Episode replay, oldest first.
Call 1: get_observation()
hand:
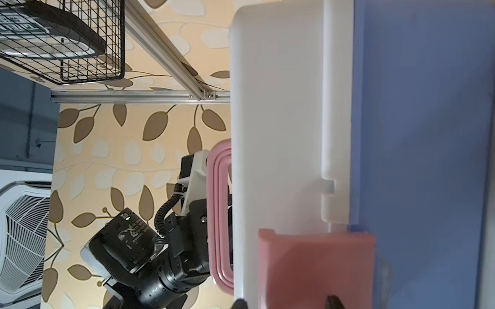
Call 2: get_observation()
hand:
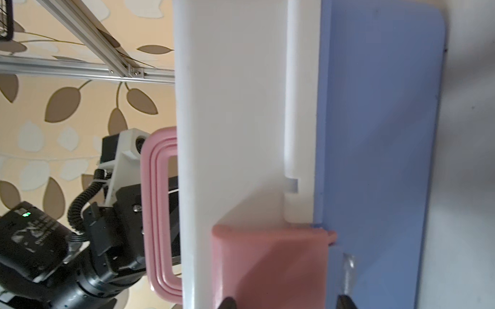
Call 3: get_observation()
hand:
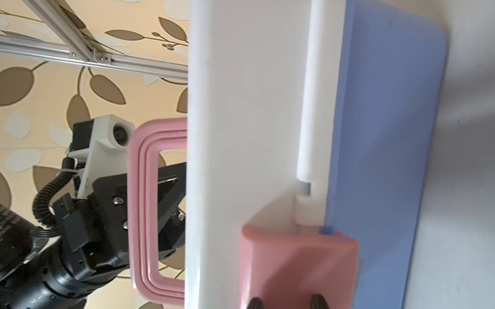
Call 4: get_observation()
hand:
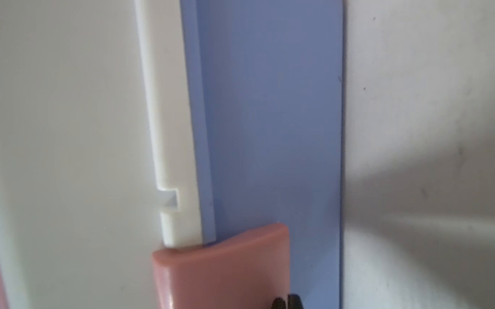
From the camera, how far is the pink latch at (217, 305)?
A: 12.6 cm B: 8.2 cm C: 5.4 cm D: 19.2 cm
B: 8.2 cm
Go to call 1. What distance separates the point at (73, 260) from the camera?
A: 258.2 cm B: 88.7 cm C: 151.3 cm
B: 88.7 cm
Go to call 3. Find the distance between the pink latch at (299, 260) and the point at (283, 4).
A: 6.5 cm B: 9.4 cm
B: 9.4 cm
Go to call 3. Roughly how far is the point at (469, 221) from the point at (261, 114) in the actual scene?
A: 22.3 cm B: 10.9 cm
B: 10.9 cm
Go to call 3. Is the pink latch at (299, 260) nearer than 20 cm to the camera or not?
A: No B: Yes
B: Yes
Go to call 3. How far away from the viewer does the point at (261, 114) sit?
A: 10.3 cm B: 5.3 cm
A: 10.3 cm
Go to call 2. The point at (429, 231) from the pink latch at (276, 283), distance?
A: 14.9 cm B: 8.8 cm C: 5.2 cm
B: 8.8 cm
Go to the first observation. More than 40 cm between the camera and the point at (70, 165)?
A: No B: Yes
B: Yes
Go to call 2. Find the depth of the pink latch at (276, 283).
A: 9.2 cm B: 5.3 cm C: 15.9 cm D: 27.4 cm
A: 9.2 cm
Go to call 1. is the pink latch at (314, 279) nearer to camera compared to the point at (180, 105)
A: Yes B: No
A: Yes
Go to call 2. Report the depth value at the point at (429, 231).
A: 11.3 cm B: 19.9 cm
A: 11.3 cm
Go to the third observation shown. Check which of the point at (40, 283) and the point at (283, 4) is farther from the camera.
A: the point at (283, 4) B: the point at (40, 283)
B: the point at (40, 283)
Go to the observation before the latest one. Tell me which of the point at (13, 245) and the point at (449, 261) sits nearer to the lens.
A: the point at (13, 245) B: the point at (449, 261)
B: the point at (449, 261)
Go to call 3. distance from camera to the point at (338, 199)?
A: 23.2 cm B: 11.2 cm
B: 11.2 cm
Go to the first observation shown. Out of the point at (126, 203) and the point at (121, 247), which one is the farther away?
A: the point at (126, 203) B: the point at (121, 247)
A: the point at (126, 203)
